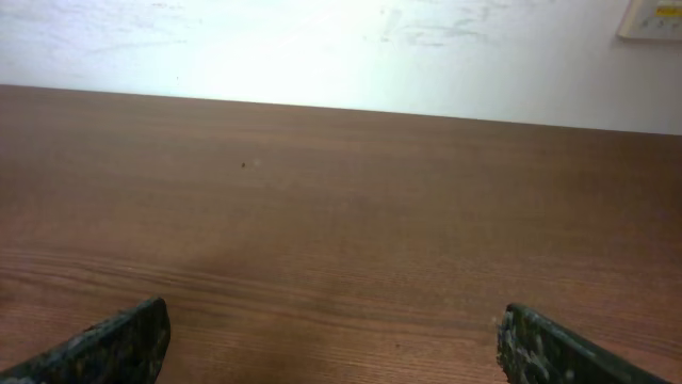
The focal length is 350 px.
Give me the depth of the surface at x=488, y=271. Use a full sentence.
The distance from the camera to the surface at x=488, y=271 is 30.9 cm.
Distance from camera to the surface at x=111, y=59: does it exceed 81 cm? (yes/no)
no
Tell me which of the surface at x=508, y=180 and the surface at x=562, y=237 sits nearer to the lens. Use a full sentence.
Of the surface at x=508, y=180 and the surface at x=562, y=237, the lower depth value goes to the surface at x=562, y=237.
